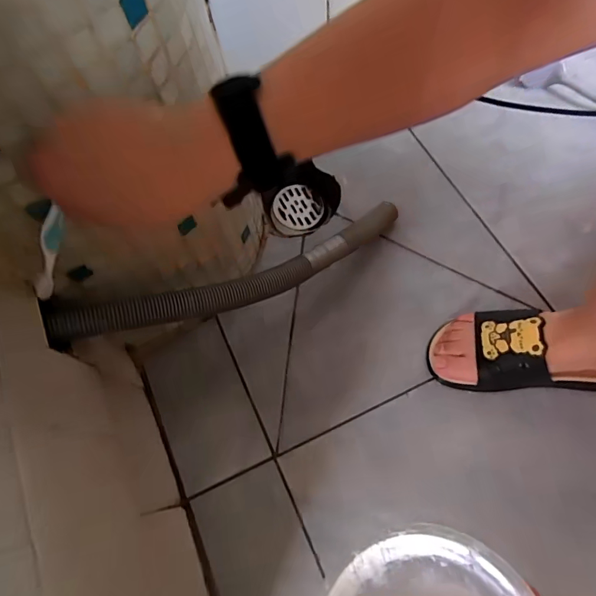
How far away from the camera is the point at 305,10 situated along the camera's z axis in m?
0.527

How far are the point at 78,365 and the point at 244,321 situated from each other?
226 mm

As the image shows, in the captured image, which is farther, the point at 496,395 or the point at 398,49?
the point at 496,395

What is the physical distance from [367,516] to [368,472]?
0.045m

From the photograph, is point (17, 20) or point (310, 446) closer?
point (17, 20)

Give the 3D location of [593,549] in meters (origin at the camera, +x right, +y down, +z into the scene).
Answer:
(0.305, 0.260, 0.439)

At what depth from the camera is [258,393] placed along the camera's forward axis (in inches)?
21.09

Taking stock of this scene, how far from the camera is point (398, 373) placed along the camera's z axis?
1.771 ft

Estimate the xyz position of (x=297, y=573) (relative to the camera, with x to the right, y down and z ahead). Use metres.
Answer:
(-0.001, 0.290, 0.447)

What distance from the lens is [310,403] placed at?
0.531 meters

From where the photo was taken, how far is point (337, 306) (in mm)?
591

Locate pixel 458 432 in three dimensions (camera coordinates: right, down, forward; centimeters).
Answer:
(18.7, 15.7, 49.4)

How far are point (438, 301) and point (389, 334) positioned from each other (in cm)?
8.5

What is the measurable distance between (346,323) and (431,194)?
243 mm

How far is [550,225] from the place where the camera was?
1.928ft

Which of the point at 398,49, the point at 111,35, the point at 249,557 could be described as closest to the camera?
the point at 398,49

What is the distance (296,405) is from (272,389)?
0.036 m

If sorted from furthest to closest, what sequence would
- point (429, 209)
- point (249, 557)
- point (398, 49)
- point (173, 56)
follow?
point (429, 209)
point (249, 557)
point (173, 56)
point (398, 49)

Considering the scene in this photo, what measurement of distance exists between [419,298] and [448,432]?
0.600ft

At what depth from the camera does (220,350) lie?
57.2 centimetres

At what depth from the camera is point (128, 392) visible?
1.615 ft

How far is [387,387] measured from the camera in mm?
532

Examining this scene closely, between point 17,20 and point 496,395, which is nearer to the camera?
point 17,20
